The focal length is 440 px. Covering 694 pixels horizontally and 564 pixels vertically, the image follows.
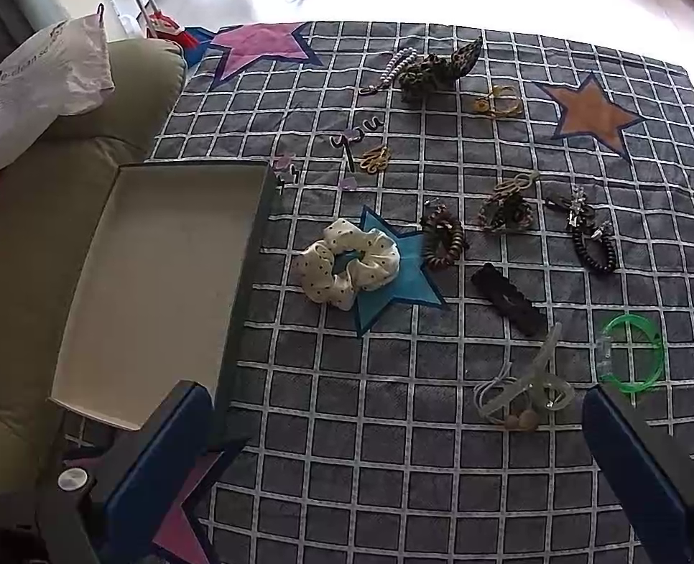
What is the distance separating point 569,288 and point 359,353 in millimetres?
214

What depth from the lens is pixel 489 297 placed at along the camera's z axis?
0.402 meters

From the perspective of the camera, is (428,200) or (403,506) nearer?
(403,506)

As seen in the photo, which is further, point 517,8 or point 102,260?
point 517,8

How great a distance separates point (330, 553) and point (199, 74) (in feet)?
2.071

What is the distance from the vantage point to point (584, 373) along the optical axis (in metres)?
0.366

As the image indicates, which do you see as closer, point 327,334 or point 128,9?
point 327,334

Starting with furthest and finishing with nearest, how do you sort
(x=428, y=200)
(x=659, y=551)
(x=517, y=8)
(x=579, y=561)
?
(x=517, y=8) → (x=428, y=200) → (x=579, y=561) → (x=659, y=551)

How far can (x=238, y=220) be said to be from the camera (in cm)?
47.0

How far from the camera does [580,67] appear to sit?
51.2 centimetres

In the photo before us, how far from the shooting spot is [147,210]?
1.615ft

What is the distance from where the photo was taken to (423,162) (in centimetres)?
47.4

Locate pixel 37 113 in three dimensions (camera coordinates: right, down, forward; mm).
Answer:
(-573, -290, 620)

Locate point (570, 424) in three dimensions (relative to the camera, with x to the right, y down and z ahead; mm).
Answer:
(198, 132, 350)

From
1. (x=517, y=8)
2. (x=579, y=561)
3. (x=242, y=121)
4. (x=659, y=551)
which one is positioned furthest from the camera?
(x=517, y=8)

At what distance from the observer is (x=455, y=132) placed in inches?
19.14

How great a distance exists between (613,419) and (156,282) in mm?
457

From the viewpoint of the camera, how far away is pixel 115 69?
68.5cm

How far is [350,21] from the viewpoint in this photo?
1.960 ft

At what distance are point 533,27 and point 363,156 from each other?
1339 millimetres

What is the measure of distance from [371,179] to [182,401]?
40.1 centimetres

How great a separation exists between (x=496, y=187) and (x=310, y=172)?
20.8 centimetres

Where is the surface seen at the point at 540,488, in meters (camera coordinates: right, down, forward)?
(0.164, 0.185, 0.333)
